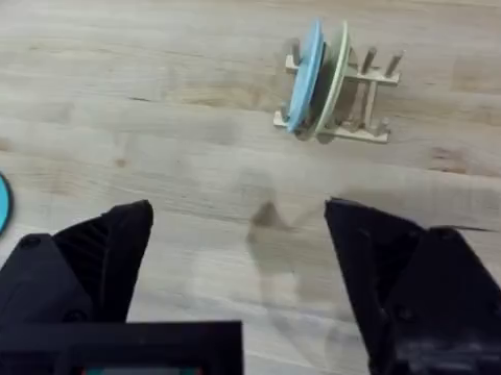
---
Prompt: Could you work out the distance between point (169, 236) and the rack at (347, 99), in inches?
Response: 10.5

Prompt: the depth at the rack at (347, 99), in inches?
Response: 17.5

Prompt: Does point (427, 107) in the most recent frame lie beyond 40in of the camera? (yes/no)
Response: No

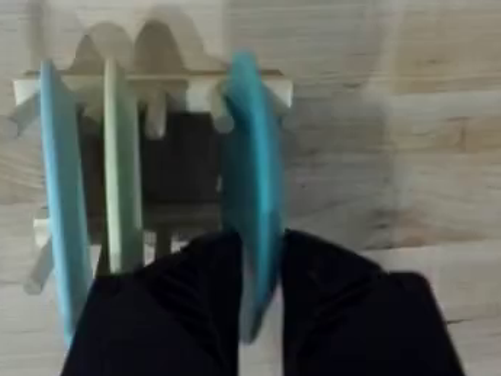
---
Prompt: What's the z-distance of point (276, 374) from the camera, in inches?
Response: 13.1

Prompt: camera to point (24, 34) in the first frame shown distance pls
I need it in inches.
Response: 20.3

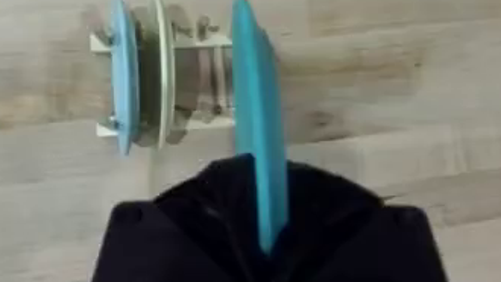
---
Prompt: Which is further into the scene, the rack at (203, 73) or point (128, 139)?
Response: rack at (203, 73)

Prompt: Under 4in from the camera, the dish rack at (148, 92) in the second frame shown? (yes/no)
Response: No

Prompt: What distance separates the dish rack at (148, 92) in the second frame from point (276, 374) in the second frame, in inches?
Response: 7.8

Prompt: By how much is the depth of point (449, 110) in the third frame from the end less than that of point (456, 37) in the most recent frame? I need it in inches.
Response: 2.8

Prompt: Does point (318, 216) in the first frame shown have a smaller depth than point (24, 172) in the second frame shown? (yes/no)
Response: No

